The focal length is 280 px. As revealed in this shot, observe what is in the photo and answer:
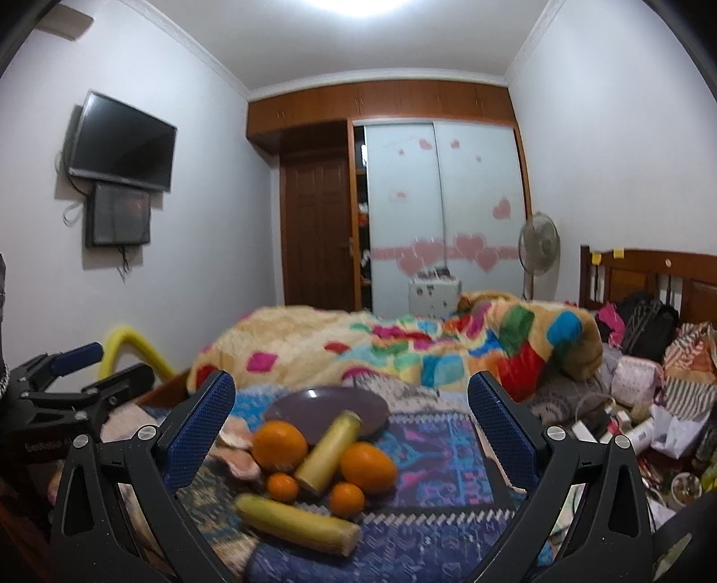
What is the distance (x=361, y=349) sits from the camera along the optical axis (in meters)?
0.768

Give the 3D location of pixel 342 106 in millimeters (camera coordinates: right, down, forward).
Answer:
(-69, -1707, 2053)

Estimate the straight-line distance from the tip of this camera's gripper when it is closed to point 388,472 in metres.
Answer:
0.178

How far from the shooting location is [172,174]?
1.272 metres

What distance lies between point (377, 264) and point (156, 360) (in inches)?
69.52

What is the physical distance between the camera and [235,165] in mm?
2120

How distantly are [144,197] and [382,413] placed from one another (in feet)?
4.945

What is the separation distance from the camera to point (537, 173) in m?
1.697

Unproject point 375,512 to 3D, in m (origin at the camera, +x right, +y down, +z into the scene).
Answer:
(0.025, 0.214, 0.215)

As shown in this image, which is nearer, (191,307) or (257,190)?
(191,307)

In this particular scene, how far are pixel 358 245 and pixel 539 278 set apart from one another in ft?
4.820

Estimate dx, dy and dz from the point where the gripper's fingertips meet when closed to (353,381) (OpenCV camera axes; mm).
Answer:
(7, 151, 473)

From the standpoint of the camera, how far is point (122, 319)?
1.049 meters

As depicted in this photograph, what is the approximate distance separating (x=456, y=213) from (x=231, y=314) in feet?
6.633

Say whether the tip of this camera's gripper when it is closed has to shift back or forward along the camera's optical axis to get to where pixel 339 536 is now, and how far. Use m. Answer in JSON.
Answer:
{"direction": "forward", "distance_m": 0.030}

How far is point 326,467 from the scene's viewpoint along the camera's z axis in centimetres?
25.8

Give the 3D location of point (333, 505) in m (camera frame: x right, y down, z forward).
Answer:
(-0.016, 0.195, 0.208)

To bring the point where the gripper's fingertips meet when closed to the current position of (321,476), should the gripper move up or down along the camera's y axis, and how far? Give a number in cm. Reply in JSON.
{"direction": "down", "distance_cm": 15.0}

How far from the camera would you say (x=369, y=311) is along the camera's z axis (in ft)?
7.690

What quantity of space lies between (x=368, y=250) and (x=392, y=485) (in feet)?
7.025

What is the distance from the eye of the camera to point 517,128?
181.0 cm

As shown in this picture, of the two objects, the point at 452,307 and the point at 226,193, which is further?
the point at 226,193

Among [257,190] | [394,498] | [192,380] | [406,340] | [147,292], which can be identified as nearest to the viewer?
[394,498]

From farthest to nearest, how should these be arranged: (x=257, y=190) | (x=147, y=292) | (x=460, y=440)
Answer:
(x=257, y=190)
(x=147, y=292)
(x=460, y=440)

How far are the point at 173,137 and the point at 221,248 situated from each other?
980mm

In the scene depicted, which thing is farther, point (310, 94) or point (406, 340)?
point (310, 94)

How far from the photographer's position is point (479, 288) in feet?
6.875
